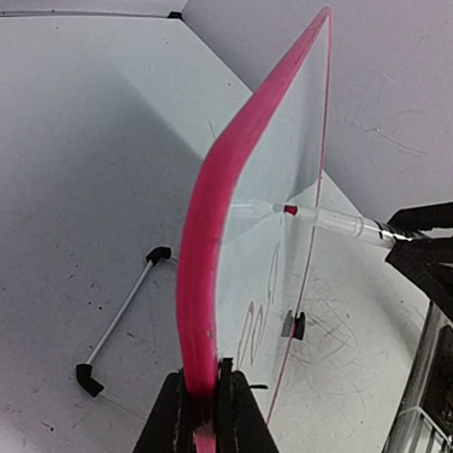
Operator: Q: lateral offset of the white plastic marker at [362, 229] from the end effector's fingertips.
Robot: 6.2 cm right
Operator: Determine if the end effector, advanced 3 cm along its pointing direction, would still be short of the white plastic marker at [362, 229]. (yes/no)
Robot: Yes
